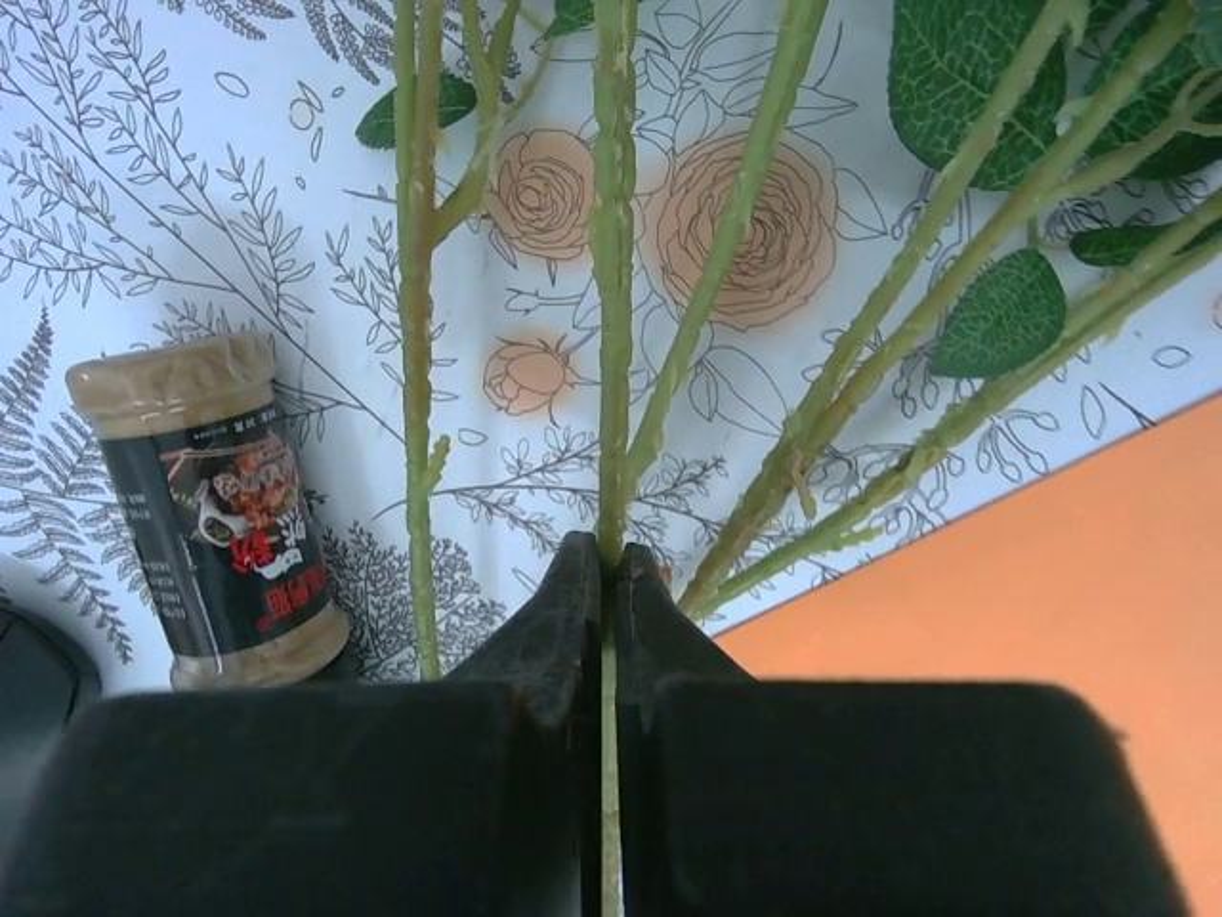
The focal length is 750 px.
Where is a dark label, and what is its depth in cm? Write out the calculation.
Location: (210, 495)
Opposite edges: (191, 428), (262, 642)
Span in pixels = sqrt((262 - 191)^2 + (642 - 428)^2) = 225 px
Physical span: about 4.9 cm
Distance = focal length * physical span / span in pixels = 750 * 4.9 / 225 = 16.3 cm
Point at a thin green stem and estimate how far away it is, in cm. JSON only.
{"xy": [652, 434], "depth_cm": 16.8}
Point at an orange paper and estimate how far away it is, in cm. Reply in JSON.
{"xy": [1079, 583], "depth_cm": 16.6}
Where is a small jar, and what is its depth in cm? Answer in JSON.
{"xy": [188, 421], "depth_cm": 15.1}
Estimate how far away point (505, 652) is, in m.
0.088
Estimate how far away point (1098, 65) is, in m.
0.127
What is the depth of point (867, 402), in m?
0.161
